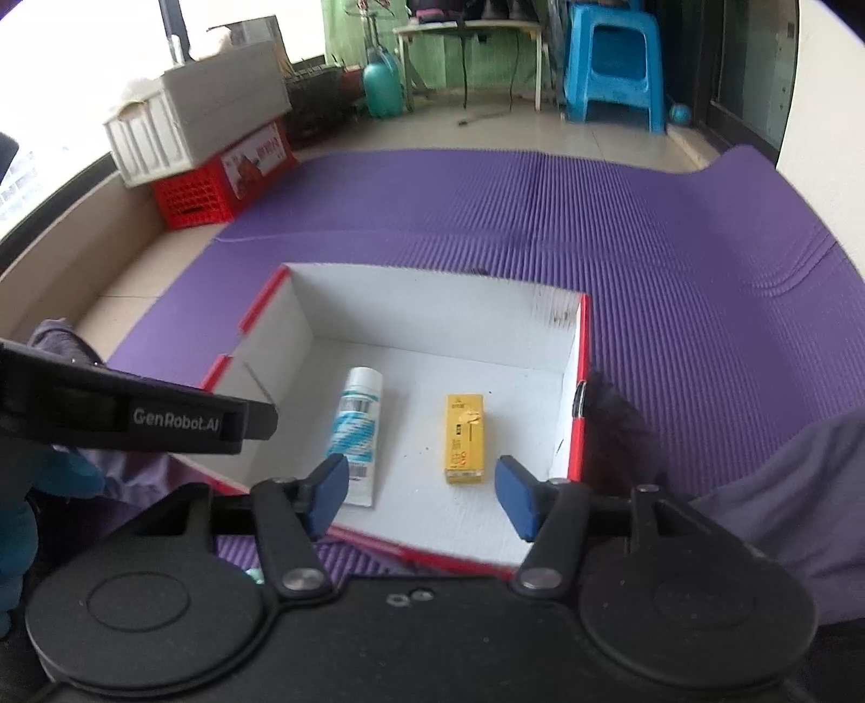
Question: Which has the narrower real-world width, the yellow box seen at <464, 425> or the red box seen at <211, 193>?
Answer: yellow box

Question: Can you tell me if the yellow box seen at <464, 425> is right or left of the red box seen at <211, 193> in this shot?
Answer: right

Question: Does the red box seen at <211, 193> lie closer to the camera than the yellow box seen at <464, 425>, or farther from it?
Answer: farther

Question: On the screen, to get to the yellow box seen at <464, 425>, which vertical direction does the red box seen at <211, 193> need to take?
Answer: down

